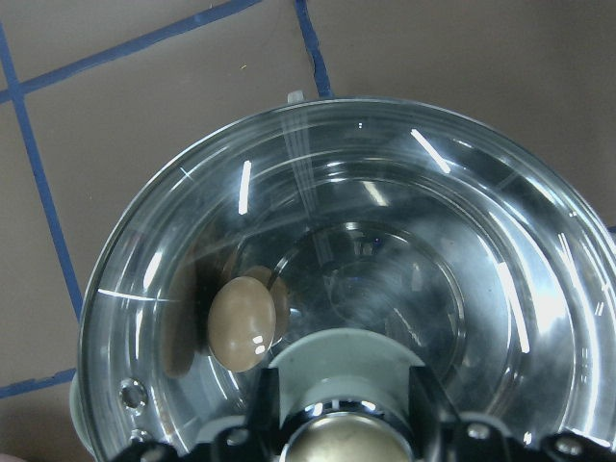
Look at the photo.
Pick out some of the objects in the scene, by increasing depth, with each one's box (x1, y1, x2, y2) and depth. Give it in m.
metal bowl: [79, 98, 616, 460], 0.270 m
brown egg: [207, 276, 275, 372], 0.271 m
brown egg: [244, 266, 290, 344], 0.299 m

